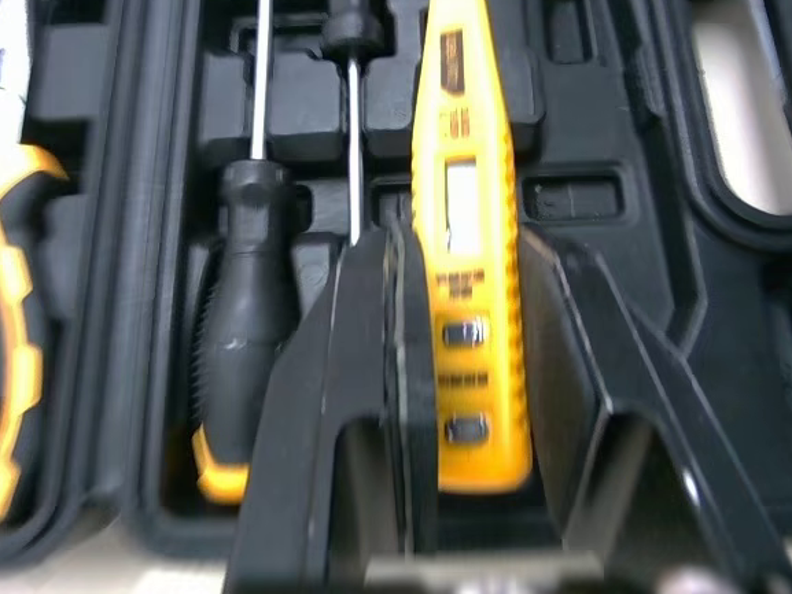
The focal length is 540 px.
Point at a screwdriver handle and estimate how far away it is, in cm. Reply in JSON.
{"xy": [26, 174], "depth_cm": 13.9}
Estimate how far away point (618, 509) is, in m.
0.063
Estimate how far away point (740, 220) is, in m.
0.131
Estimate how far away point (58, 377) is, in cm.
12.9
